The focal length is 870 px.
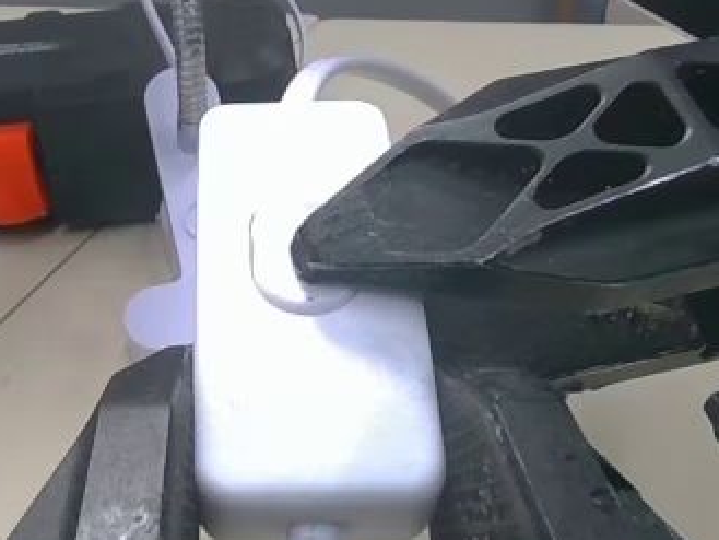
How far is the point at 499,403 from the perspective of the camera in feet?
0.251

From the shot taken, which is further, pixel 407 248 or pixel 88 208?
pixel 88 208

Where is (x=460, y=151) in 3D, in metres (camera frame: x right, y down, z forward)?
(0.010, -0.013, 0.094)

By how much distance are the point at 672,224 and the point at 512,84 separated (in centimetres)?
2.9

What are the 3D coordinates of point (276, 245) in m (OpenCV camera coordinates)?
(-0.009, -0.003, 0.090)

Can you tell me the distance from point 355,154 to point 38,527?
55mm

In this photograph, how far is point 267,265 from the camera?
0.089m

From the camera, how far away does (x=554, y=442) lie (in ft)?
0.238

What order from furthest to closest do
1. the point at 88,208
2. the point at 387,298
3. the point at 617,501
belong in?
the point at 88,208, the point at 387,298, the point at 617,501

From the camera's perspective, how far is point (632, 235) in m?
0.085

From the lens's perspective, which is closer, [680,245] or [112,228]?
[680,245]

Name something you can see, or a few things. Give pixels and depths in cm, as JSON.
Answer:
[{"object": "switch", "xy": [309, 309], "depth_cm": 8.7}]

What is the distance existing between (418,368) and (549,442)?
16 millimetres

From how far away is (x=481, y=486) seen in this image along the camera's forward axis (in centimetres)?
7.5

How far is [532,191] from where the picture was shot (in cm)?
8.7

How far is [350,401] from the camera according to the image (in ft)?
0.270

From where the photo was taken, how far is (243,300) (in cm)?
8.7
